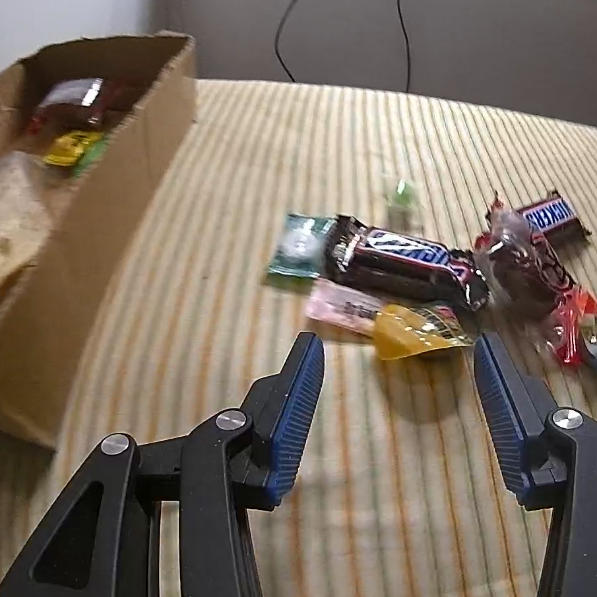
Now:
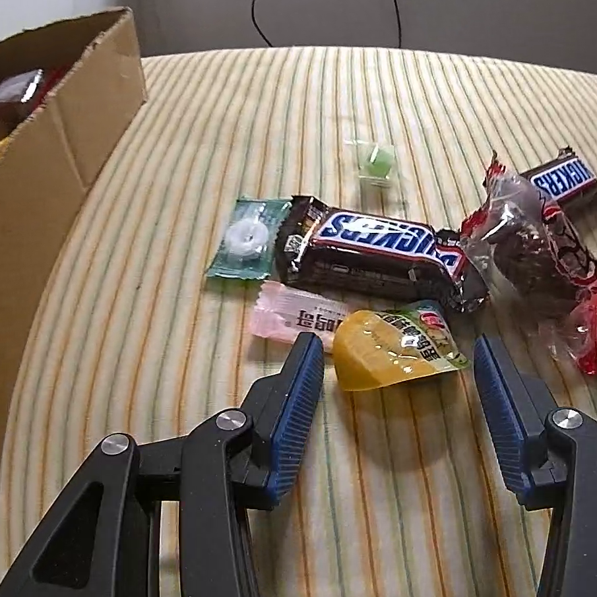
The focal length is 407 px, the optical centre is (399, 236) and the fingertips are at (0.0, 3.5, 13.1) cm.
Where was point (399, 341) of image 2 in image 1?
[423, 324]
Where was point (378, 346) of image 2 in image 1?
[408, 328]
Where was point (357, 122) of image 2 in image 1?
[383, 158]
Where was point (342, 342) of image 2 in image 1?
[380, 325]
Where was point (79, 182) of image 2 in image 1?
[147, 185]
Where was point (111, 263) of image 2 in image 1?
[179, 256]
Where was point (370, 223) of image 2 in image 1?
[400, 240]
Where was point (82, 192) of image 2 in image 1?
[148, 194]
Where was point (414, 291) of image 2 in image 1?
[433, 293]
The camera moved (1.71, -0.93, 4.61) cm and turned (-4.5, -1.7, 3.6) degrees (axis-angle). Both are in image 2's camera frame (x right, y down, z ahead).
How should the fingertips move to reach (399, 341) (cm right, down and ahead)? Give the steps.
In image 1: (423, 324)
Lens distortion: small
Corrected for the turn = (423, 324) rotated by (4.5, 1.7, -3.6) degrees = (439, 289)
Shift in y = 289 - 341 = -52 px
Pixels from centre = 289 - 236 = 53 px
Depth = (focal length * move down - pixels from centre * move ahead) / shift = (407 * (-0.93) - 53 * 4.61) / (-52) = (-378.51 - 244.33) / (-52) = -622.84 / (-52) = 12.0 cm
Right of the camera = (x - centre x) * depth / focal length = (399 - 399) * 12.0 / 407 = 0.0 cm
Down from the camera = (y - centre y) * depth / focal length = (341 - 236) * 12.0 / 407 = 3.1 cm
Offset = (right, down, depth) - fingertips = (0.0, 3.1, 12.0) - (0.0, 3.5, 13.1) = (0.0, -0.4, -1.1) cm
Is that point where the fingertips would close? yes
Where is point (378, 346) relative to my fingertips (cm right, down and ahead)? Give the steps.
In image 1: (408, 328)
Lens distortion: small
Corrected for the turn = (408, 328) rotated by (4.5, 1.7, -3.6) degrees = (425, 294)
Shift in y = 294 - 346 = -52 px
Pixels from centre = 294 - 236 = 58 px
Depth = (focal length * move down - pixels from centre * move ahead) / shift = (407 * (-0.93) - 58 * 4.61) / (-52) = (-378.51 - 267.38) / (-52) = -645.89 / (-52) = 12.4 cm
Right of the camera ~ -0.6 cm
Down from the camera ~ 3.5 cm
Offset = (right, down, depth) - fingertips = (-0.6, 3.5, 12.4) - (0.0, 3.5, 13.1) = (-0.6, 0.0, -0.7) cm
Is that point where the fingertips would close? yes
